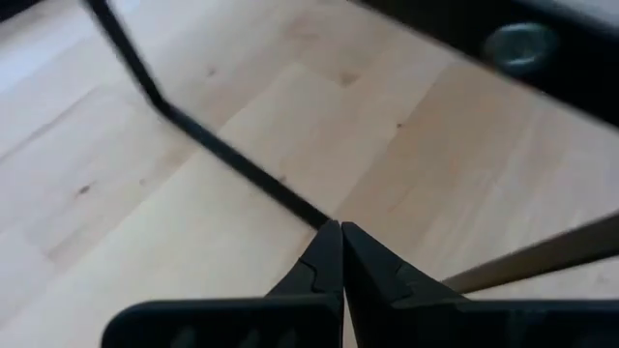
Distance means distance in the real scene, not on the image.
Find the distance between the spot at x=46, y=78 and the spot at x=333, y=52.
=> Just about 209 mm.
how far away is the spot at x=76, y=333 from the camera in this shot
=> Roughly 150 mm.
depth from camera for the spot at x=216, y=212
=> That's 180 mm.
Can you tell how much farther the camera is from the spot at x=46, y=78 than from the spot at x=189, y=277?
=> It's 60 mm deeper.
Which is farther away in this picture, the spot at x=184, y=245 or the spot at x=333, y=52?
=> The spot at x=333, y=52 is further away.
